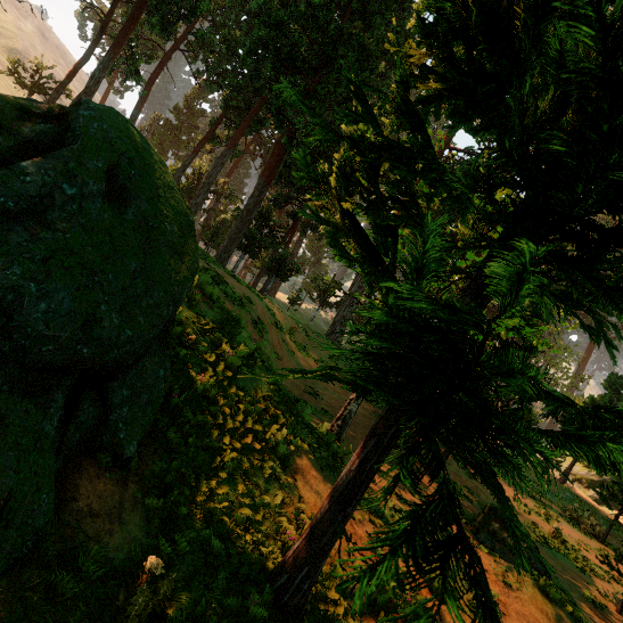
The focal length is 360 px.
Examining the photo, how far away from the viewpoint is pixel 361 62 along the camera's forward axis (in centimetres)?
2185

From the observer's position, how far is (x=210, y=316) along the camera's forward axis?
9778 millimetres

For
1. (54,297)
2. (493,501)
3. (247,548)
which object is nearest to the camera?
(54,297)

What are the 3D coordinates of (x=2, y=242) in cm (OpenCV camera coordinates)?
(-347, -78, 418)

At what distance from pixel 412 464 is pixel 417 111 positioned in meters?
4.22

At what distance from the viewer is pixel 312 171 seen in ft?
19.2

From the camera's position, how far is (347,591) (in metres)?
6.46

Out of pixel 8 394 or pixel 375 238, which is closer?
pixel 8 394

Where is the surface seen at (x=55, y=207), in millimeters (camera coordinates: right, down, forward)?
(-3340, -1353, 4828)

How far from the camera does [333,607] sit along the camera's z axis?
5.98 meters

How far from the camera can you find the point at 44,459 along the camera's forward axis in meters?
4.18

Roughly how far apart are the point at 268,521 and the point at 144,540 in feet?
8.38

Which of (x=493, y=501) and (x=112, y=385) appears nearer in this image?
(x=112, y=385)

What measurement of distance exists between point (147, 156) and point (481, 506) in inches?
727

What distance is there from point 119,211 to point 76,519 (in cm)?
428

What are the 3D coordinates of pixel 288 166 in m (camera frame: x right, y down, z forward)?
(-2.40, -15.52, 39.13)

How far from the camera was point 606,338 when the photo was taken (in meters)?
5.79

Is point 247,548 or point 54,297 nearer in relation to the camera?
point 54,297

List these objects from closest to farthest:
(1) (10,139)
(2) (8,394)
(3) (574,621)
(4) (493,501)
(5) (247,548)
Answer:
(2) (8,394)
(1) (10,139)
(5) (247,548)
(3) (574,621)
(4) (493,501)

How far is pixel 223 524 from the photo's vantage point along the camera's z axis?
605 cm

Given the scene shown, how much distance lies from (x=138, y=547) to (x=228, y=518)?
171 centimetres

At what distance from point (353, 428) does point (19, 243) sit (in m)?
15.4

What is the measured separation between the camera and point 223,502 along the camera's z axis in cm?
628
